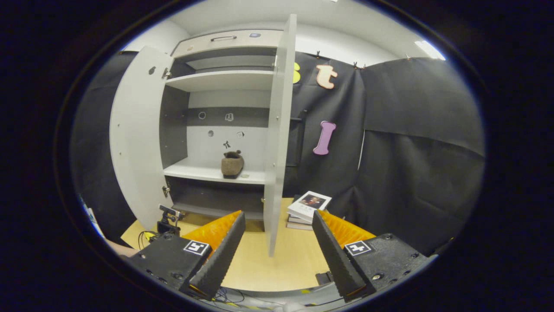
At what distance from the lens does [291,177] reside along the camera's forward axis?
3.687 feet

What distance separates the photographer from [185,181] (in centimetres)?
67.3

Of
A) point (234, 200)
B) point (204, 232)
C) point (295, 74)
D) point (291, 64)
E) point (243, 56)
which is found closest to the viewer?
point (204, 232)

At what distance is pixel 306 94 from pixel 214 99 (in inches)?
27.33

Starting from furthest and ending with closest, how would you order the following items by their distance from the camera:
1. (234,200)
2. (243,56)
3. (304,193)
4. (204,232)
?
(304,193), (234,200), (243,56), (204,232)

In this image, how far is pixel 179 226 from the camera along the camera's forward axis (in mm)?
490

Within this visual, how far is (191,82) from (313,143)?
0.949 metres

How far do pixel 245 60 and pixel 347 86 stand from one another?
34.72 inches

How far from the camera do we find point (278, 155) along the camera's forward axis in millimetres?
231

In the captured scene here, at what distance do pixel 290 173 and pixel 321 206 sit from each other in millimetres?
453

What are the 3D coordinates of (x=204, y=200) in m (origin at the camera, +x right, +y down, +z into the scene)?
(-0.365, 0.239, 0.602)

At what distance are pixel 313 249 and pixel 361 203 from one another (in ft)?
2.484

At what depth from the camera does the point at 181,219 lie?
549 mm

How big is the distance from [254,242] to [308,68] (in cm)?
140.3

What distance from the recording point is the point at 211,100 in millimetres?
658

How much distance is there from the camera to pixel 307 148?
1.080m

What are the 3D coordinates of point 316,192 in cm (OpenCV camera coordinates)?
(34.5, 33.4, 116.9)

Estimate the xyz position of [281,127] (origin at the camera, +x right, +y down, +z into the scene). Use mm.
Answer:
(6, -58, 217)

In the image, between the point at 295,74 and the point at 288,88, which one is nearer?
the point at 288,88

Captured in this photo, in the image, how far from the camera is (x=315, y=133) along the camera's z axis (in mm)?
1052

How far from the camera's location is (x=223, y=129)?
713mm

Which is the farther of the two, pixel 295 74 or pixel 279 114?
pixel 295 74
